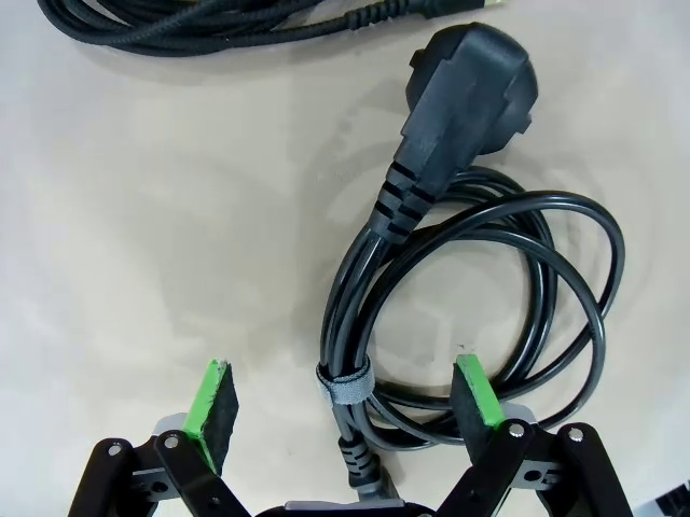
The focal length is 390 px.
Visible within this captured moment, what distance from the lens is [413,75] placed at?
0.086m

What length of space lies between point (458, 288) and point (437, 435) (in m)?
0.070

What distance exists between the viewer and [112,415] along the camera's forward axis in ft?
0.546

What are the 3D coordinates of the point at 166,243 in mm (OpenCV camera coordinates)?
(-64, -8, 132)

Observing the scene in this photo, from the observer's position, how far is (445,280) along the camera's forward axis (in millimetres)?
145

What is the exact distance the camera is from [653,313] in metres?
0.161

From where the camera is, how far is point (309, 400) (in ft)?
0.541

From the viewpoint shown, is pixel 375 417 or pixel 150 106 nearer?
pixel 150 106

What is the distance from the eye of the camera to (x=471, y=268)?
143 millimetres

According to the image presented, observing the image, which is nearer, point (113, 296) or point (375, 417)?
point (113, 296)

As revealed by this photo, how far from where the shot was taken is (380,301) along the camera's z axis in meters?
0.129

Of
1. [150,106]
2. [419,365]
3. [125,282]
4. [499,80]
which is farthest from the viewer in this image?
[419,365]

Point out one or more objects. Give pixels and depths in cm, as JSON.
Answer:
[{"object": "chunky plug", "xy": [469, 91], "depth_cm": 7.5}]

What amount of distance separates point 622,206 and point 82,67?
0.717 feet

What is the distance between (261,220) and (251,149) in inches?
0.97

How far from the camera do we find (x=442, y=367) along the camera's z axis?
0.530 ft

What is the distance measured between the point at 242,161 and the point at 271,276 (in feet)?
0.140

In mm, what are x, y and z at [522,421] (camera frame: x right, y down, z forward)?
(51, 45, 98)
